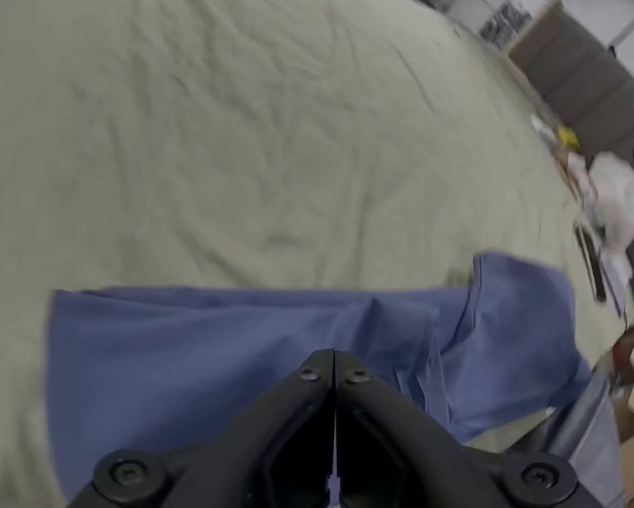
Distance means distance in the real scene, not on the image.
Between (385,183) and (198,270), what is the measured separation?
0.17m

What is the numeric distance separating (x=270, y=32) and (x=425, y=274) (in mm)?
336

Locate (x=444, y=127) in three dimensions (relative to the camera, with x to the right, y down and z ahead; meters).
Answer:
(0.169, -0.166, 0.341)

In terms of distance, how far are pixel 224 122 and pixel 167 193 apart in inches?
3.21

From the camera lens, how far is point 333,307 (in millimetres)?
184

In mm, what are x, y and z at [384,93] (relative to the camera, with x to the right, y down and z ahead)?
(82, -197, 321)

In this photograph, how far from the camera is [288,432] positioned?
2.71 inches

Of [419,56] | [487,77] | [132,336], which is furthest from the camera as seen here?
[487,77]

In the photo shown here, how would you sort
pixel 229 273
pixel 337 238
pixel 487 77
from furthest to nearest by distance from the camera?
pixel 487 77, pixel 337 238, pixel 229 273

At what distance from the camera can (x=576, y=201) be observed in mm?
468

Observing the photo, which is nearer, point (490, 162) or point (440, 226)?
point (440, 226)

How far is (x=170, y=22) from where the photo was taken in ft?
0.81

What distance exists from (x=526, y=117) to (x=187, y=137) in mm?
724

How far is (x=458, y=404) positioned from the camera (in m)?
0.18

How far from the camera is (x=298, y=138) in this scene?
23.9 cm

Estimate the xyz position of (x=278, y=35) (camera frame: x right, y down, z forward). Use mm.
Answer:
(-54, -269, 298)

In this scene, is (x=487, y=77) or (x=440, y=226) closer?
(x=440, y=226)

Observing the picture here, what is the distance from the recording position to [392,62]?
37.0 centimetres

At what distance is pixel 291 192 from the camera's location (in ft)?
0.71

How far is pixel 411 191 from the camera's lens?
264 mm

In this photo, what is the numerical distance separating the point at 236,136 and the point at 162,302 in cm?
13.8

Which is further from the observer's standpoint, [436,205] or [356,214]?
[436,205]

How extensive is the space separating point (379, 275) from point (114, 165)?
209 mm
